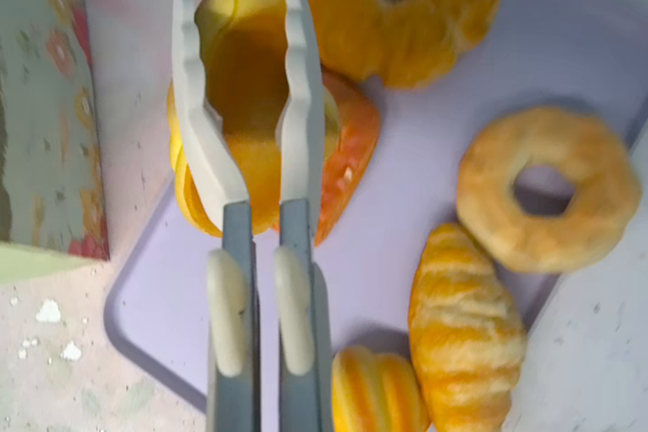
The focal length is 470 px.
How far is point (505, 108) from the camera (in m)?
0.335
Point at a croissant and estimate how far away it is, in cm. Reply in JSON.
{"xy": [465, 324], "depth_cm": 27.4}
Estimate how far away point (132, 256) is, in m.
0.357
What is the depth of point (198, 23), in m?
0.160
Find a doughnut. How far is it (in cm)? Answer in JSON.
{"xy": [566, 139], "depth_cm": 29.9}
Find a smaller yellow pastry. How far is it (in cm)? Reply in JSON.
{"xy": [382, 419], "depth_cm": 28.4}
